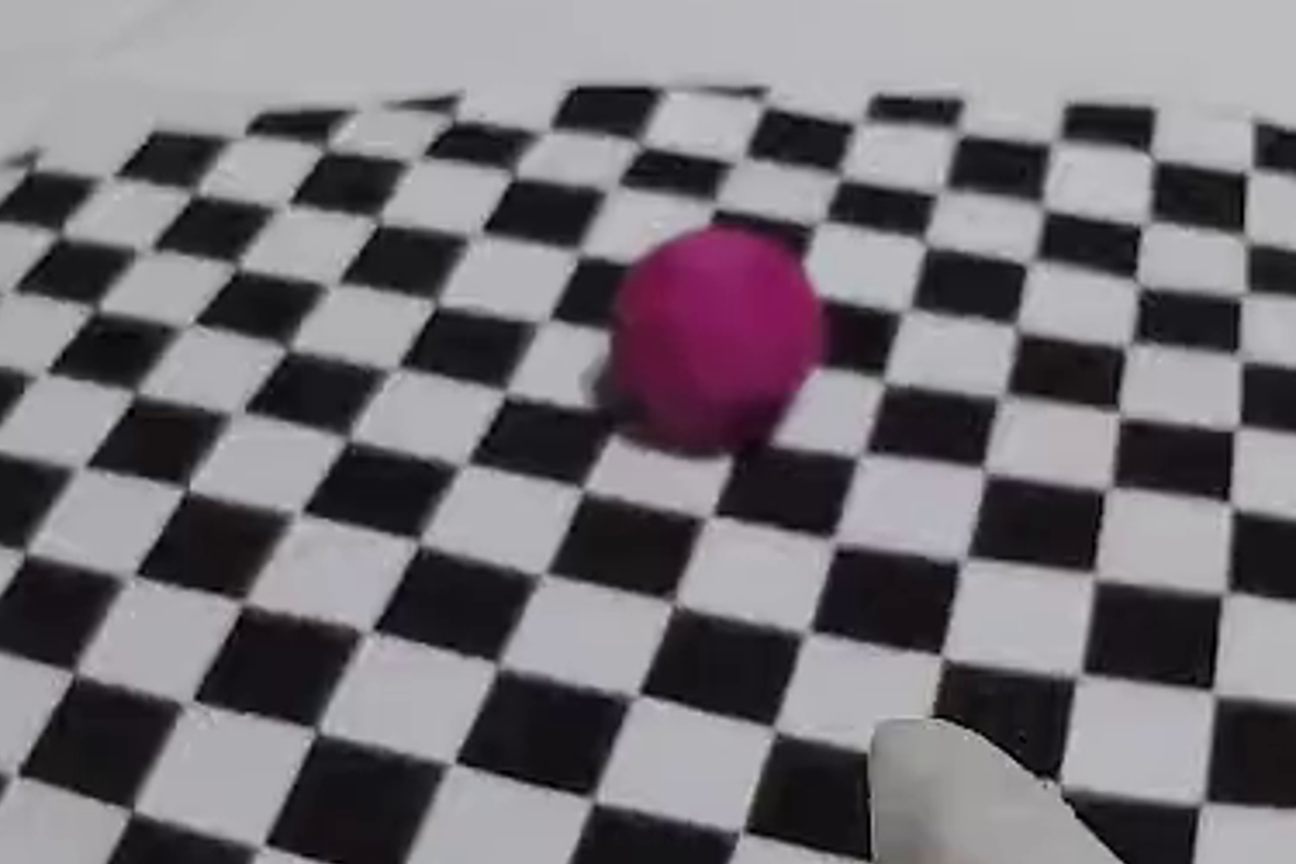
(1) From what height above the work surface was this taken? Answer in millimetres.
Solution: It's 204 millimeters up.
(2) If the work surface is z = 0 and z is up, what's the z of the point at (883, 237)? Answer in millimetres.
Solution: It's 0 millimeters up.
